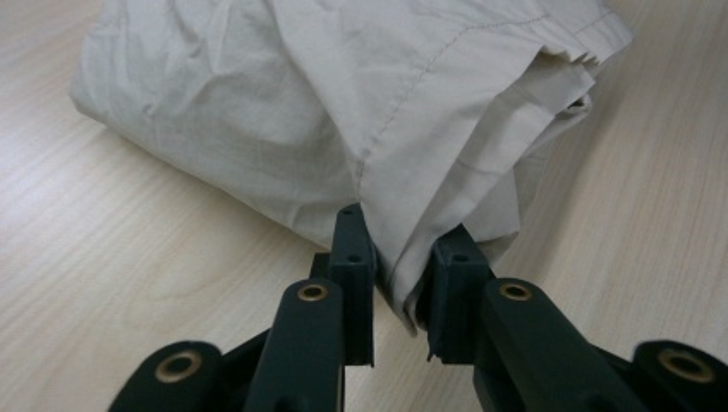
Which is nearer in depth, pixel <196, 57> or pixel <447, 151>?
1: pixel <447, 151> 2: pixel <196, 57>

1

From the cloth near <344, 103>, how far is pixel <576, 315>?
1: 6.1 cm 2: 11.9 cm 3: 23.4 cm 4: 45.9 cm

2

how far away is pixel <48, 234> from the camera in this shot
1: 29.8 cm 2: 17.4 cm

2

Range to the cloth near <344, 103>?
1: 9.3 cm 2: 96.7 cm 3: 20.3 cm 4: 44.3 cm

1

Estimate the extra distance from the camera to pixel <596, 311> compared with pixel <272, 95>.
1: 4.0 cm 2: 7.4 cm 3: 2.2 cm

3

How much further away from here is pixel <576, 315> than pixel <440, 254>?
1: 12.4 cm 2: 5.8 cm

2

